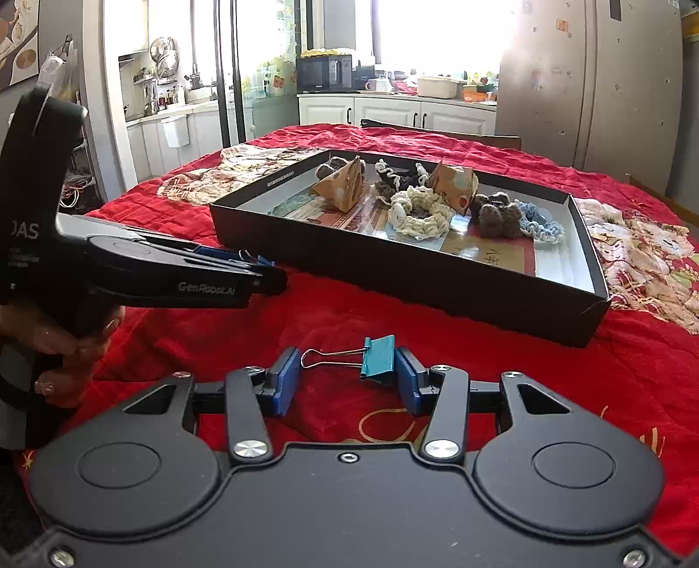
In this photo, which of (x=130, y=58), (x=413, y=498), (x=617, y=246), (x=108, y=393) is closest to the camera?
(x=413, y=498)

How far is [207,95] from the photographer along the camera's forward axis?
9.438ft

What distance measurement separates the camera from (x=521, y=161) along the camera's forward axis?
1.745 feet

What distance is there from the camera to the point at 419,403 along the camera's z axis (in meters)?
0.094

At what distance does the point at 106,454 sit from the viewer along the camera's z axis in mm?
43

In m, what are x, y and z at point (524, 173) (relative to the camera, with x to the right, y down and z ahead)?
(0.305, -0.177, 0.485)

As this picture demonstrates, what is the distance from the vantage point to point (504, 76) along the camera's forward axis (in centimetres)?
110.6

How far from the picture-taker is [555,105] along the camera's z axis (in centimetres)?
105.0

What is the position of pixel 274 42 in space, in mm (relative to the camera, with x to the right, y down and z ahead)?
(-526, -1667, 1847)

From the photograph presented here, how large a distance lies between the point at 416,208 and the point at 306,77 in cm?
217.5

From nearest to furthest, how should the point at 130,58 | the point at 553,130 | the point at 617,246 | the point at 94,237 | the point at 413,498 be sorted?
the point at 413,498, the point at 94,237, the point at 617,246, the point at 553,130, the point at 130,58

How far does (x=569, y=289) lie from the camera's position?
6.16 inches

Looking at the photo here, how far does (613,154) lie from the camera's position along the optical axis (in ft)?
3.250

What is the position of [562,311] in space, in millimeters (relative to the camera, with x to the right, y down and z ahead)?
(130, 22, 165)

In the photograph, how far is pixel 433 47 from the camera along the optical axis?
1.837m

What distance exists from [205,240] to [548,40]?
1504mm

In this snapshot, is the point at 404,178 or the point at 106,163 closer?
the point at 404,178

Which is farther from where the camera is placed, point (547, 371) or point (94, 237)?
point (547, 371)

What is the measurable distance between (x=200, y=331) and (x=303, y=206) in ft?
0.631

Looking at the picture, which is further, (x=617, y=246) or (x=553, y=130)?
(x=553, y=130)

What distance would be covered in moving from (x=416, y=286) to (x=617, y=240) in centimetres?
27.6

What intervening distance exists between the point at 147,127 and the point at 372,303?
3.790 metres

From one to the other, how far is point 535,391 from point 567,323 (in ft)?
0.403
